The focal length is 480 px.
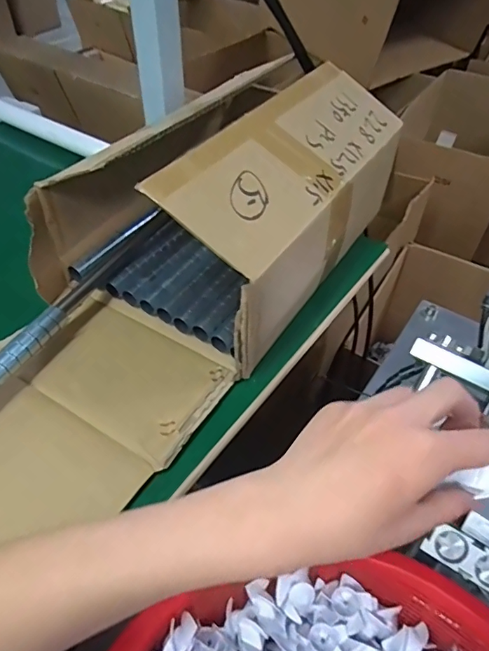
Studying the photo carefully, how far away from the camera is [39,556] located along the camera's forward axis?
10.35 inches

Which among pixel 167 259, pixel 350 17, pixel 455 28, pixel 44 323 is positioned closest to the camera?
pixel 44 323

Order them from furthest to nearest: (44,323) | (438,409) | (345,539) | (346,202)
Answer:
(346,202)
(44,323)
(438,409)
(345,539)

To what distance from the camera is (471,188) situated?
1260 mm

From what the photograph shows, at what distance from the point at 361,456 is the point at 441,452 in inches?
1.64

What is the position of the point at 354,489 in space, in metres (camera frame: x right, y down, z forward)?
(0.057, 0.085, 0.248)

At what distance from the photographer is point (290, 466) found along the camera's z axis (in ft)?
0.882

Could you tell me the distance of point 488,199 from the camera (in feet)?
4.171

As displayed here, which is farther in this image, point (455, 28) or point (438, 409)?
point (455, 28)

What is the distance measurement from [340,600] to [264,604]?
0.075m

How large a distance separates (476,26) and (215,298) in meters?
1.826

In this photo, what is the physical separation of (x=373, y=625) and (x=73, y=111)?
1416 mm

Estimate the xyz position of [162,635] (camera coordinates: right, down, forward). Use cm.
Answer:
(-6.6, 24.8, 38.3)

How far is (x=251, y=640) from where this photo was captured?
0.407 metres

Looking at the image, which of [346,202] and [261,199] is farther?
[346,202]

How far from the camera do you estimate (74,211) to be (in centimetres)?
52.4

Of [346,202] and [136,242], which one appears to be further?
[136,242]

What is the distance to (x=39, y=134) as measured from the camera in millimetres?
930

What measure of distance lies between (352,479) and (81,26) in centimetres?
264.4

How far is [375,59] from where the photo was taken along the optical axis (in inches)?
54.44

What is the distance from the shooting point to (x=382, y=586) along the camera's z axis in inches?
17.85

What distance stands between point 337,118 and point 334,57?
43.07 inches

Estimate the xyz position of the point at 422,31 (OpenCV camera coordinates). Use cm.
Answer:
(58.8, -97.3, 158.7)
